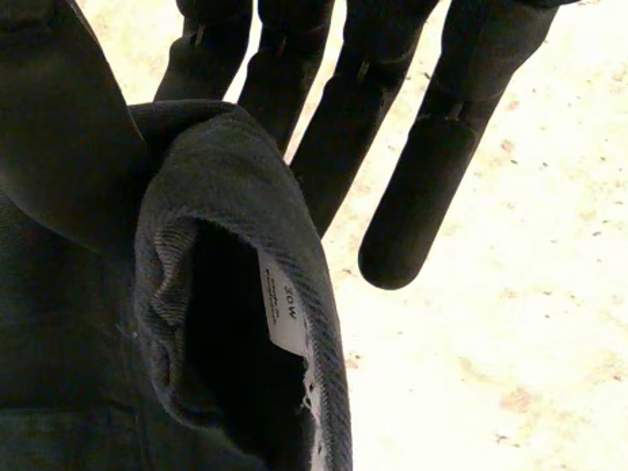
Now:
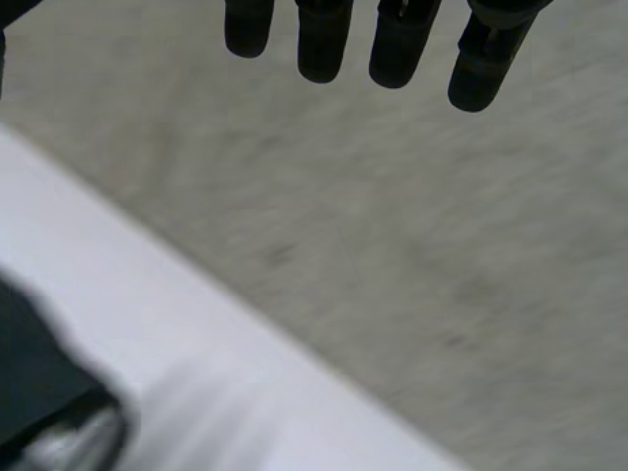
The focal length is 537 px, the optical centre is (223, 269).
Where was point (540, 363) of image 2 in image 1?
[572, 461]
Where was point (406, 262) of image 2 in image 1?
[459, 373]
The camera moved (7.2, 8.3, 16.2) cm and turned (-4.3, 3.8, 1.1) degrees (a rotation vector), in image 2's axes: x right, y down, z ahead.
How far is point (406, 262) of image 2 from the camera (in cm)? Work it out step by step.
In image 1: (459, 373)
Lens distortion: small
With the camera's turn undone = (459, 373) rotated by (4.3, -3.8, -1.1) degrees = (417, 326)
Parallax in y = 326 − 262 = 64 px
Pixels from centre = 326 − 269 = 57 px
Depth = (focal length × move down − pixels from centre × move ahead) ÷ parallax = (537 × 8.3 − 57 × 16.2) ÷ 64 = (4457.1 − 923.4) ÷ 64 = 3533.7 ÷ 64 = 55.2 cm
